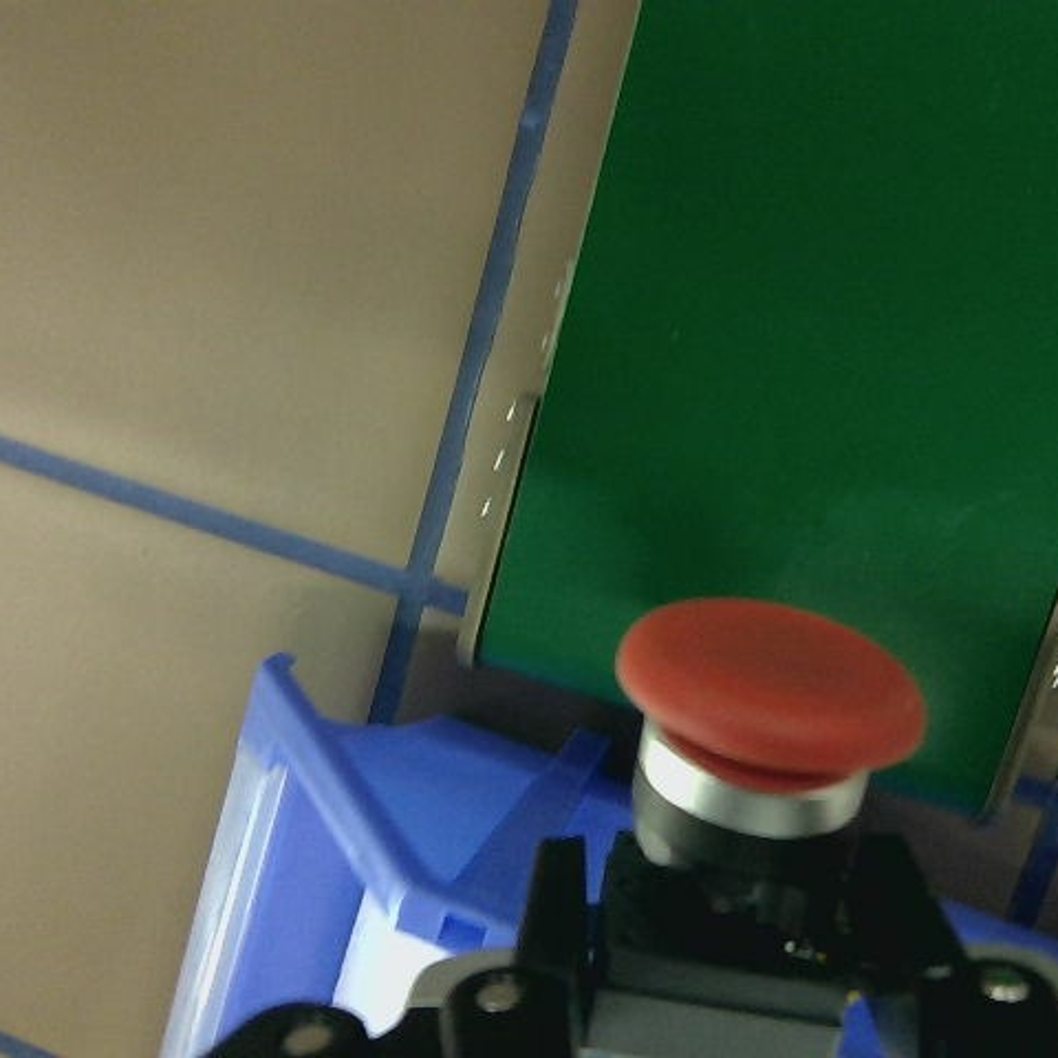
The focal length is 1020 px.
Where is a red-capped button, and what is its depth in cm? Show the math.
Pixel: (781, 699)
Edge pixels: (615, 666), (924, 728)
Size in the image = sqrt((924 - 615)**2 + (728 - 666)**2) = 315 px
Real size ~ 4.4 cm
Depth = focal length * real size / size in the image = 1020 * 4.4 / 315 = 14.2 cm
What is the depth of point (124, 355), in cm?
38.5
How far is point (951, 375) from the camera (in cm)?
27.0
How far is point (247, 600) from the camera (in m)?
0.386
